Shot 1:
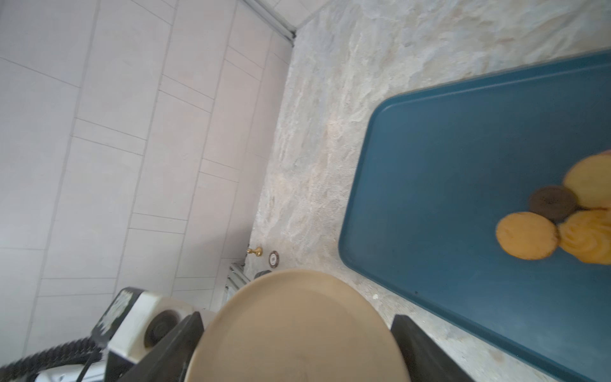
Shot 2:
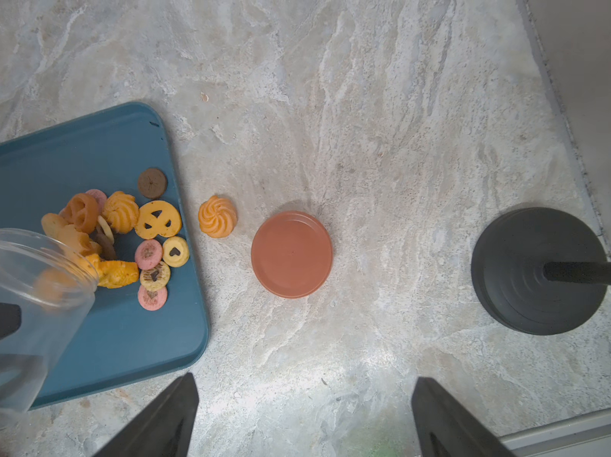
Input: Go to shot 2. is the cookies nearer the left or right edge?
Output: left
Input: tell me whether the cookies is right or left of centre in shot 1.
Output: right
